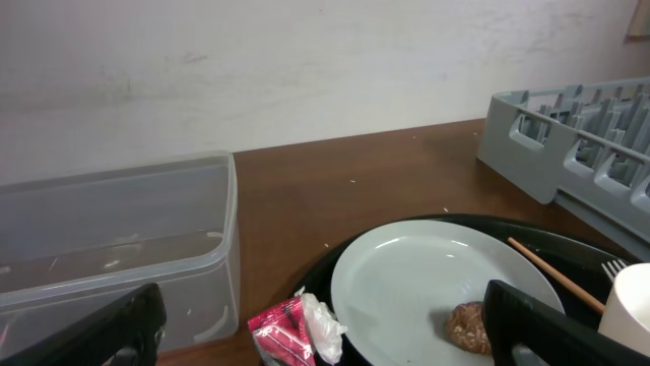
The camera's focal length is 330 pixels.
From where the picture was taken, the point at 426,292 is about 302 millimetres away.
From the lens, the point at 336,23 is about 558 millimetres away.
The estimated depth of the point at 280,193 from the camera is 478 millimetres.
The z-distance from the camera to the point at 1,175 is 543 millimetres.
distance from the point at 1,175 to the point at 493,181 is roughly 785 millimetres
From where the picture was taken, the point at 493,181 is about 477 millimetres away.
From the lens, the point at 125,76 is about 519 millimetres away.
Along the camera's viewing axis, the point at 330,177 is 513 millimetres out.
